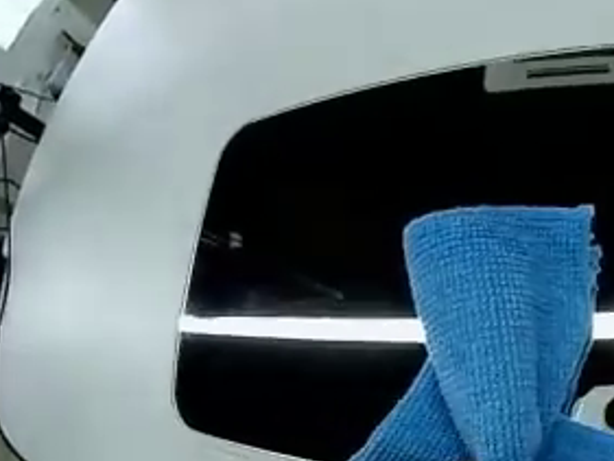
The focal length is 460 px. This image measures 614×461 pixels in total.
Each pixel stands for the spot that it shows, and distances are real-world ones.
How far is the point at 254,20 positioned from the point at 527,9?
20.0 cm

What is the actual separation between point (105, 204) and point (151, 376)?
16.2 cm

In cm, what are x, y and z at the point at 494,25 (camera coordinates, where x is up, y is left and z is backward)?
(9.5, -7.7, -18.0)

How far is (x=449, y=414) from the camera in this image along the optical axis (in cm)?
10.1

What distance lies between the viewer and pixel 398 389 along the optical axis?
14.2 centimetres

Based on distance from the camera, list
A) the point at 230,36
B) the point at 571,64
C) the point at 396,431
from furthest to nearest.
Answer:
the point at 230,36 > the point at 571,64 > the point at 396,431

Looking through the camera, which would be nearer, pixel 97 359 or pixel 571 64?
pixel 571 64

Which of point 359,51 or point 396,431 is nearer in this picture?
point 396,431

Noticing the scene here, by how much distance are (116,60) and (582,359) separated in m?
0.55

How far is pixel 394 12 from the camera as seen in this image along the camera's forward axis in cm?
22.3

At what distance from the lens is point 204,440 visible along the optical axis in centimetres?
19.6

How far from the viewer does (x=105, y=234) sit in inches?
12.75

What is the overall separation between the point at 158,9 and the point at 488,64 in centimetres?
44.6

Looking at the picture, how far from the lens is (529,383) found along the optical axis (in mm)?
90

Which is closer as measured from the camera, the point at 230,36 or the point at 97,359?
the point at 97,359

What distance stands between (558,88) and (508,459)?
5.18 inches

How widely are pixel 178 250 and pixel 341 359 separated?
0.13 meters

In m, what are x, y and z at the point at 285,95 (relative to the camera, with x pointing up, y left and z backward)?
(0.073, 0.015, -0.245)

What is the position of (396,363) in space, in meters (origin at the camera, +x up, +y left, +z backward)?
(-0.044, -0.028, -0.146)

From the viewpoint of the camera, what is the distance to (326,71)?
233mm

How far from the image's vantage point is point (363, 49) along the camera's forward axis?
22.3cm

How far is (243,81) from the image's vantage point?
0.915ft

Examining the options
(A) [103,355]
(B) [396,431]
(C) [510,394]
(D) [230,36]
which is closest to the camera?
(C) [510,394]
